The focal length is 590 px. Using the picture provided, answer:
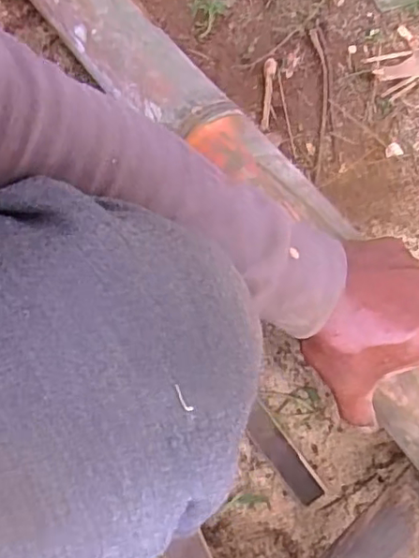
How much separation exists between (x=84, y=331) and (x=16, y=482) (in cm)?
5.1

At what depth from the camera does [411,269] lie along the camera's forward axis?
380 mm

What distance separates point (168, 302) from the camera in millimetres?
195

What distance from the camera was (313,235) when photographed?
0.365m

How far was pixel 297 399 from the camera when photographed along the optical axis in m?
0.568

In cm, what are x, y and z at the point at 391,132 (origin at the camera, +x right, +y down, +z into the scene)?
(20.6, -16.6, 65.9)

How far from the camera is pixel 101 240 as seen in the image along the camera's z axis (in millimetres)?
199

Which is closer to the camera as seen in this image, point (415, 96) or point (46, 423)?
point (46, 423)

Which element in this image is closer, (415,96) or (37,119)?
(37,119)

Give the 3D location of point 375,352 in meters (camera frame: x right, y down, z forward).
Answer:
(0.103, 0.046, 0.367)

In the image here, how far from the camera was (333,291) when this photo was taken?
0.358m

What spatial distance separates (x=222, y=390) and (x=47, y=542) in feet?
0.246

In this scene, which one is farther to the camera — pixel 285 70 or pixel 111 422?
pixel 285 70

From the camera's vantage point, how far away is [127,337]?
0.182 metres

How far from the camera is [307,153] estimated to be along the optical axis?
0.651 metres

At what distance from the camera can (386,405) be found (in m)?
0.397

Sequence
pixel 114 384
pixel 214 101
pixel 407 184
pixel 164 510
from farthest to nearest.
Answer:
pixel 407 184, pixel 214 101, pixel 164 510, pixel 114 384

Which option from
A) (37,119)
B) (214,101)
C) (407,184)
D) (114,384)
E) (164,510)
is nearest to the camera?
(114,384)

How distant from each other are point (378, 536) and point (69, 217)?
13.10 inches

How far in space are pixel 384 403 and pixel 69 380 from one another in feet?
0.907

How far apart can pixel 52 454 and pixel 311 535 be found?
0.417m

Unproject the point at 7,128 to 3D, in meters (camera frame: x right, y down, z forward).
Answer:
(-0.085, -0.063, 0.251)
